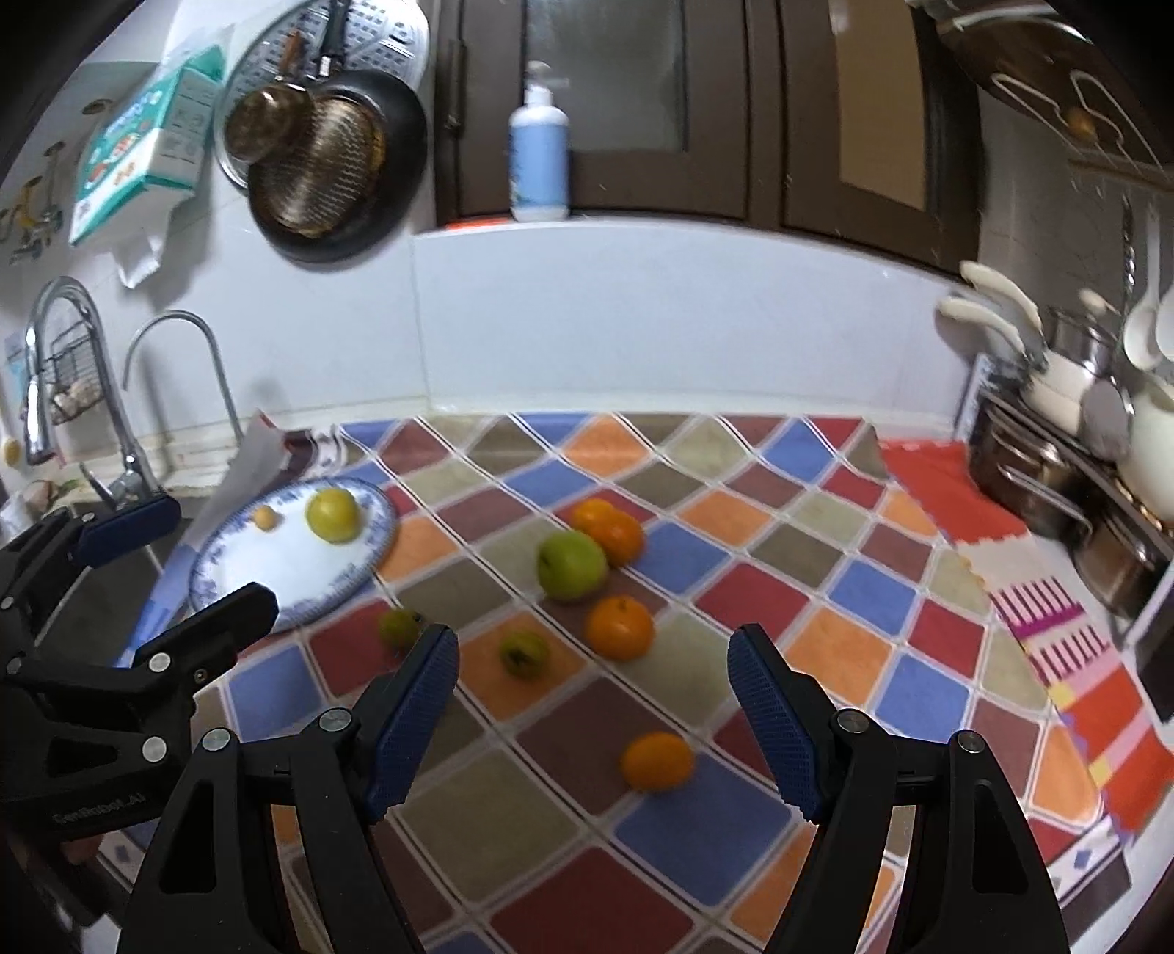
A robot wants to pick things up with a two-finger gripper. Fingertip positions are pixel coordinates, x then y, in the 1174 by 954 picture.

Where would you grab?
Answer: [[511, 569], [635, 589]]

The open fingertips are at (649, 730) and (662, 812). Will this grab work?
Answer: Yes

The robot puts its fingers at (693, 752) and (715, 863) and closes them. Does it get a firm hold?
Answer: No

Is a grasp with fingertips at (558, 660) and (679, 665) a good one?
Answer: No

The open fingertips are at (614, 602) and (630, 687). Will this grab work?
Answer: Yes

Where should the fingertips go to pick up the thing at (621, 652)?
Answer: [[570, 639], [670, 644]]

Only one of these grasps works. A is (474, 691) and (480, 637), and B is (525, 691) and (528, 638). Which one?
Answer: B

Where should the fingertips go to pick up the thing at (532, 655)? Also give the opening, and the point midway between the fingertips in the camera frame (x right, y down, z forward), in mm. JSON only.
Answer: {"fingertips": [[481, 656], [575, 663]], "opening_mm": 59, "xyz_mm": [-41, 95, 264]}

